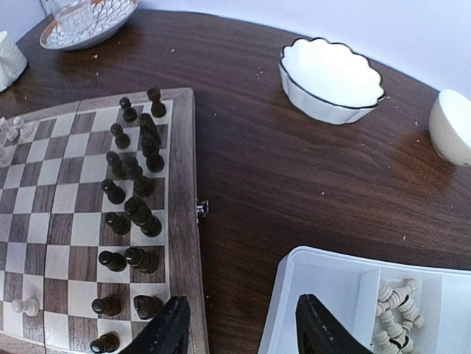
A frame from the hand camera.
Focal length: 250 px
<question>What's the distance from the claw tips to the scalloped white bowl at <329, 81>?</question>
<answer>315 millimeters</answer>
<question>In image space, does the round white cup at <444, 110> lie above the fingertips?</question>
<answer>yes</answer>
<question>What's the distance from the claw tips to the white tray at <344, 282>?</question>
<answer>148 millimeters</answer>
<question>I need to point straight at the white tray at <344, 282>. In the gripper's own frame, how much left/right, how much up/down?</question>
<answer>right 93 millimeters, down 81 millimeters</answer>
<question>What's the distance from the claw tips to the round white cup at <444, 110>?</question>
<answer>323 millimeters</answer>
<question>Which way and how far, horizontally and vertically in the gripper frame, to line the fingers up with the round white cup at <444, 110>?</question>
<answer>right 256 millimeters, up 67 millimeters</answer>
